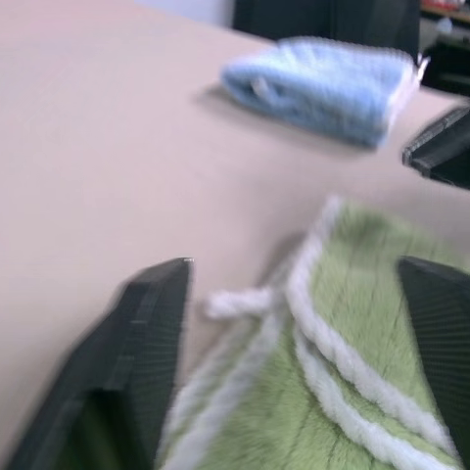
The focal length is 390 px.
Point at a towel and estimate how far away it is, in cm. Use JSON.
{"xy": [343, 90], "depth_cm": 32.7}
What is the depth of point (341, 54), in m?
0.393
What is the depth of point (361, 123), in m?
0.327
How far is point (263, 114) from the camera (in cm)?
36.7
